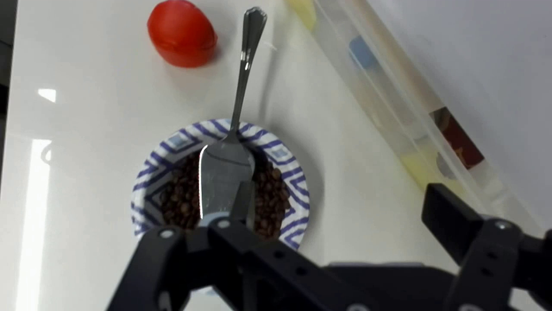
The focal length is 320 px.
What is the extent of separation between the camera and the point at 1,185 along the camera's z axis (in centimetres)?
28.1

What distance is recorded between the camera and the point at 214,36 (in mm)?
285

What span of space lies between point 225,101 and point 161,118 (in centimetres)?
6.4

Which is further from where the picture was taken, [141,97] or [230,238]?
[141,97]

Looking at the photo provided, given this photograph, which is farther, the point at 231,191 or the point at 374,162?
the point at 374,162

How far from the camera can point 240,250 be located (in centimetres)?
9.5

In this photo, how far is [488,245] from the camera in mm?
95

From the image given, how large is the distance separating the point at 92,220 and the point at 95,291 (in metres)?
0.063

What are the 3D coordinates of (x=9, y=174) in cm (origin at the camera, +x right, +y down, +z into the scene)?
(-24.0, 1.6, 28.3)

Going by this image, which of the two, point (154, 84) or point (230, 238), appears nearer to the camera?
point (230, 238)

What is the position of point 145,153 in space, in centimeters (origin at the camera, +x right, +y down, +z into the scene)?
(-12.5, -0.3, 29.8)

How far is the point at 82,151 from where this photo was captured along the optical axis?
0.960 feet

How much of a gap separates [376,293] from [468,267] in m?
0.026

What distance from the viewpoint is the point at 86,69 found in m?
0.302

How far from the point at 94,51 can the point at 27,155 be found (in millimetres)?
113

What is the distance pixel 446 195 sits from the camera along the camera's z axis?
0.456ft

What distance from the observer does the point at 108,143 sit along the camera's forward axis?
0.296 metres
